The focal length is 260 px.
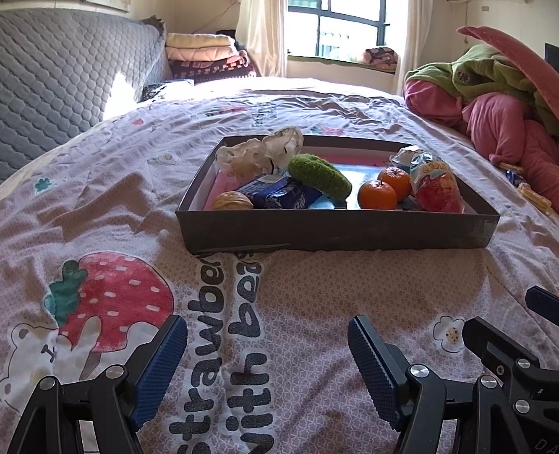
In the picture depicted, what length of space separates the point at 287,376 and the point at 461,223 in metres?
0.19

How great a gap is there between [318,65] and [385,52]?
0.83 m

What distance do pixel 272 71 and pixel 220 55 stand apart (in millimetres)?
877

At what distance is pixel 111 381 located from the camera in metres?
0.06

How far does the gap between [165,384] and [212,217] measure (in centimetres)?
12.3

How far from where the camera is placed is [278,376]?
118mm

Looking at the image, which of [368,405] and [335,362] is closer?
[368,405]

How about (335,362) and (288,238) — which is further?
(288,238)

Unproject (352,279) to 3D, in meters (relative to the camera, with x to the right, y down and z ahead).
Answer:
(0.051, 0.036, 0.173)

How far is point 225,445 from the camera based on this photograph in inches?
3.32

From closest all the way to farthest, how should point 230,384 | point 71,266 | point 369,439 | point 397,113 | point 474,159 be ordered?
point 369,439
point 230,384
point 71,266
point 474,159
point 397,113

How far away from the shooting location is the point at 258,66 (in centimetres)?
221.1

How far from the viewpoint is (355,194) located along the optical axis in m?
0.27

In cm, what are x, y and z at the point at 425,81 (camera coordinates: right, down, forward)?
(60.8, -62.1, 83.0)

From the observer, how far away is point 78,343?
116 mm

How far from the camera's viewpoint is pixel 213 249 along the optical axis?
7.75 inches

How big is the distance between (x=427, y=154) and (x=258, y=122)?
0.38 m

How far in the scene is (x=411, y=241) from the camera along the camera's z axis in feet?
0.65

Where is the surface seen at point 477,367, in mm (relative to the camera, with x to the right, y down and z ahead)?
(129, 85, 110)

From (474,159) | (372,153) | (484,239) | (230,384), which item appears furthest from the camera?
(474,159)

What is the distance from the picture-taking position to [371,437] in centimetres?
8.7

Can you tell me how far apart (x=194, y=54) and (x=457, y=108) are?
1666 mm
